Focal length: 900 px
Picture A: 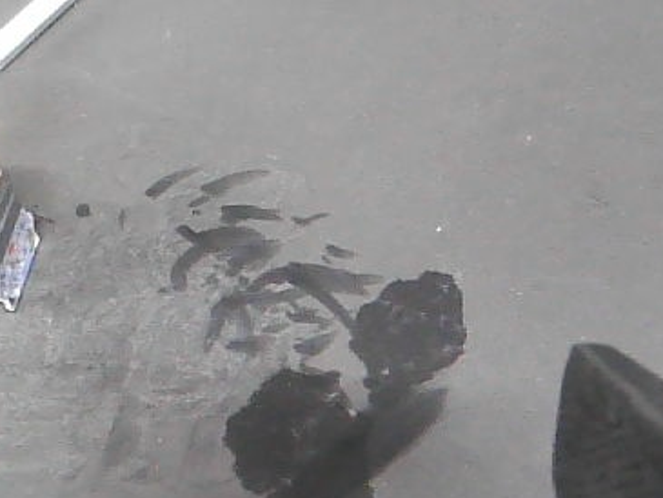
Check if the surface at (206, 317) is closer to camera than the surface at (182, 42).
Yes.
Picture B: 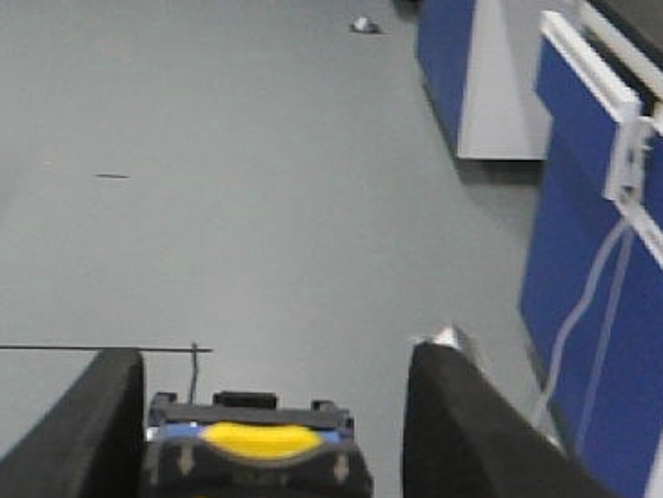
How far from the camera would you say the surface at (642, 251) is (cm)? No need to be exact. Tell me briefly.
Depth: 121 cm.
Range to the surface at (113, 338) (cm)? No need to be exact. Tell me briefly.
Maybe 180 cm.
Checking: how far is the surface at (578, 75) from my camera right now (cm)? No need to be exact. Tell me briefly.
Roughly 132 cm from the viewpoint.
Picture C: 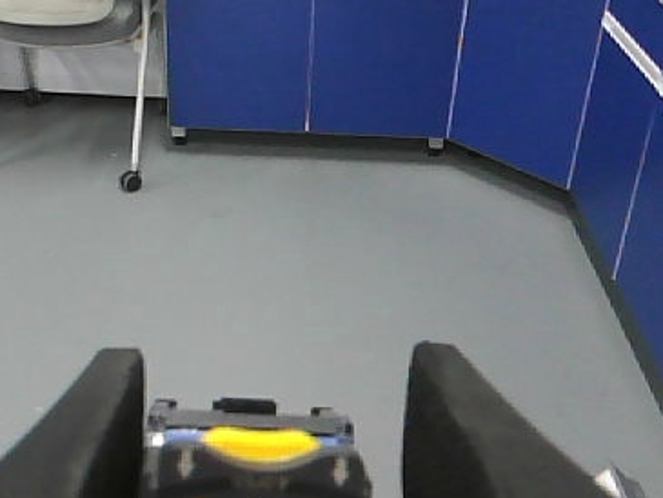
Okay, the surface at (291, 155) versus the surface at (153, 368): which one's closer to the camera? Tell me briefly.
Should be the surface at (153, 368).
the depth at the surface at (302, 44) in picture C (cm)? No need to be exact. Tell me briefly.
Roughly 239 cm.
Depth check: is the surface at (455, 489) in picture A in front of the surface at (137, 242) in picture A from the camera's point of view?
Yes.
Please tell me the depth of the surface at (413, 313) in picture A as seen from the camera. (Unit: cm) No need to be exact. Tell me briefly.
About 33 cm from the camera.
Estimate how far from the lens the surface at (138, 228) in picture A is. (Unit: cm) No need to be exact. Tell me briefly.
36 cm, roughly.
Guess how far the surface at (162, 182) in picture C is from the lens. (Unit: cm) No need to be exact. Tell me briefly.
238 cm from the camera.
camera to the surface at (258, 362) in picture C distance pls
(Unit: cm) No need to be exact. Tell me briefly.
177 cm, roughly.
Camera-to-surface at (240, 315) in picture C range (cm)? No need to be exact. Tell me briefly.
Its depth is about 189 cm.
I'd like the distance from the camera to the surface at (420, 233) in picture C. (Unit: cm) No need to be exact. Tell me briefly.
Its depth is about 223 cm.
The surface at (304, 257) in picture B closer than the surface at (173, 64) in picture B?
Yes.
